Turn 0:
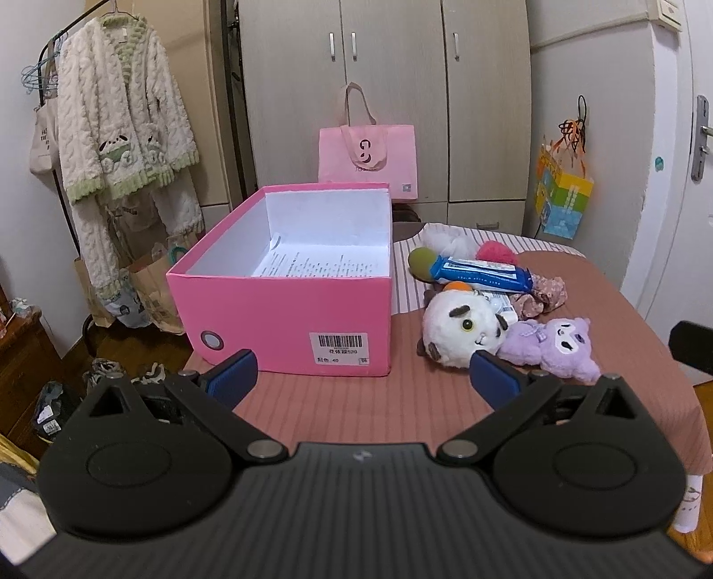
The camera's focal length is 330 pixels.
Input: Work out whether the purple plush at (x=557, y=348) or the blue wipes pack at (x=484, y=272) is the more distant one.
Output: The blue wipes pack, I'd say.
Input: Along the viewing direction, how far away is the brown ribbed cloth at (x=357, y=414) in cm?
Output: 27 centimeters from the camera.
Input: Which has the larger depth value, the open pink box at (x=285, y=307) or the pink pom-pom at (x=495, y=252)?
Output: The pink pom-pom sits farther back.
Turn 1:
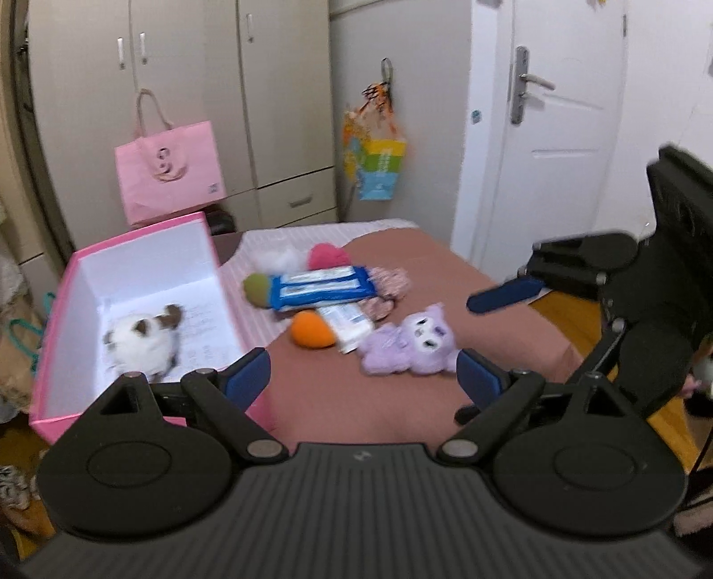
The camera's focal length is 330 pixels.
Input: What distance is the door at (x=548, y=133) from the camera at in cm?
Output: Close to 85 centimeters.
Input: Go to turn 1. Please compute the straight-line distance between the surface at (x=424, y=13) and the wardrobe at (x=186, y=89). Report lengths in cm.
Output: My estimate is 73 centimeters.
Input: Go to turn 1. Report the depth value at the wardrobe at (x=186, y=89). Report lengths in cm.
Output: Approximately 82 centimeters.
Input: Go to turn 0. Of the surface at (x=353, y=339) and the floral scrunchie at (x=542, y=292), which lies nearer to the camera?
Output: I'd say the surface at (x=353, y=339).
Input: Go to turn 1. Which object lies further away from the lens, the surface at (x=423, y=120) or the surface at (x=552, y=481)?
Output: The surface at (x=423, y=120) is more distant.
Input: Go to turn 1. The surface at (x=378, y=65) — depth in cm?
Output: Maybe 90 centimeters.
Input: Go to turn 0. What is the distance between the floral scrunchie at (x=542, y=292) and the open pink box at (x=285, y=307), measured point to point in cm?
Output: Close to 28 centimeters.
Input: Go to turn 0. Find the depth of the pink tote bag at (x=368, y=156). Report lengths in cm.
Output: About 102 centimeters from the camera.
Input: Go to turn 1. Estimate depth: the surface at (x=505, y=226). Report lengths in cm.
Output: Estimated at 98 centimeters.
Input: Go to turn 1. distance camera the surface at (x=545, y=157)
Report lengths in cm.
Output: Around 90 centimeters.
